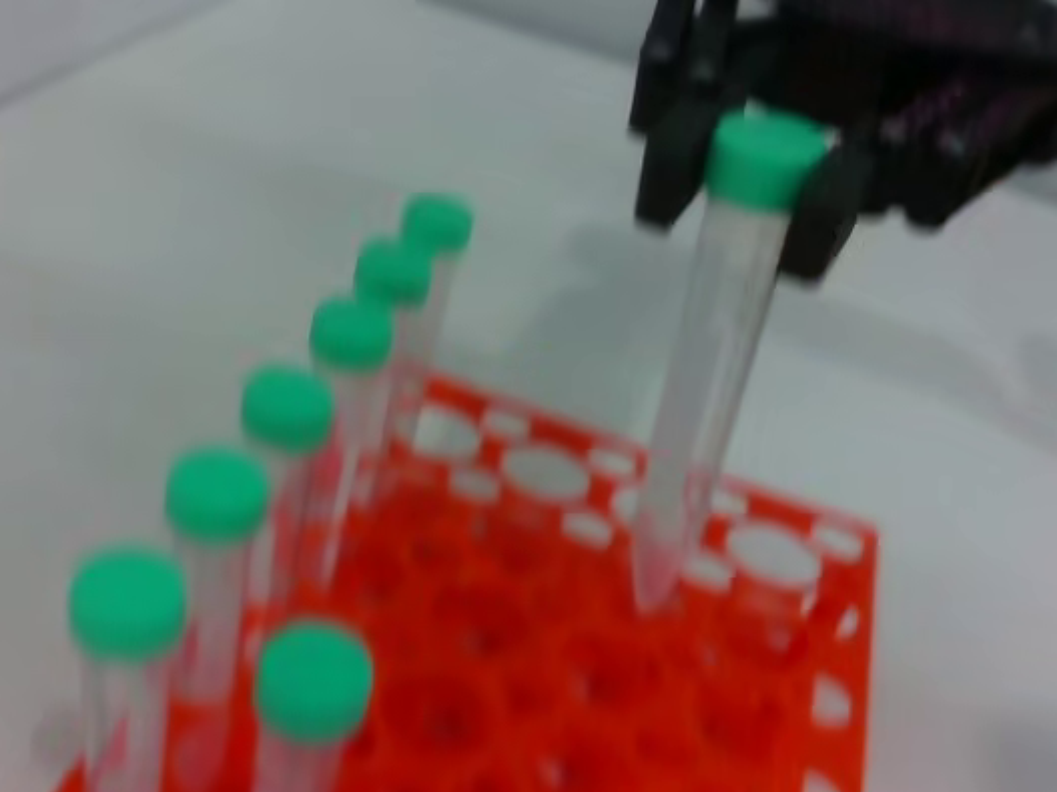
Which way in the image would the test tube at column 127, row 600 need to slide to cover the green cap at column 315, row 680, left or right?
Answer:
Right.
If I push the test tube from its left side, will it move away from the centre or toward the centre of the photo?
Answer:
Toward the centre.
